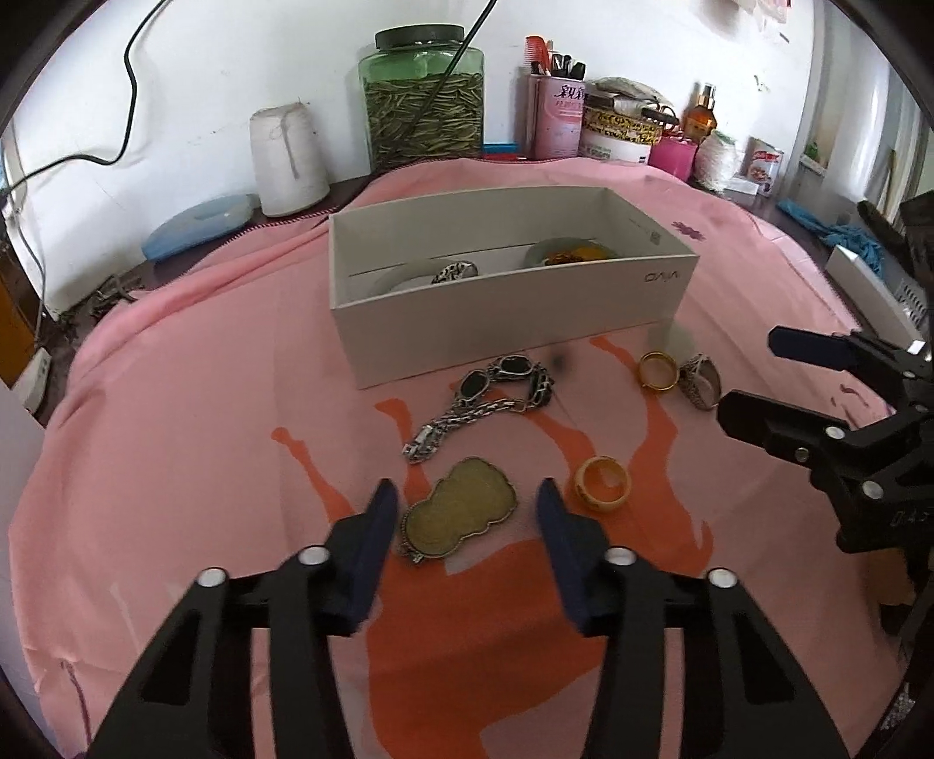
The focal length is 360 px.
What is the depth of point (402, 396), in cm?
15.5
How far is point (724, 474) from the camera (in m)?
0.129
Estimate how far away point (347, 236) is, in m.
0.185
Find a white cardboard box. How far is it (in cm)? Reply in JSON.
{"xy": [514, 316], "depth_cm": 15.1}
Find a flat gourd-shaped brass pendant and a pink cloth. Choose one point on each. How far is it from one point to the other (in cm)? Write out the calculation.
Flat gourd-shaped brass pendant: pixel (457, 508), depth ≈ 12.4 cm
Pink cloth: pixel (174, 467), depth ≈ 13.0 cm
Difference across the image ≈ 14.0 cm
Depth difference = 13.0 - 12.4 = 0.6 cm
Total distance = √(difference across the image² + depth difference²) = √(14.0² + 0.6²) = 14.0 cm
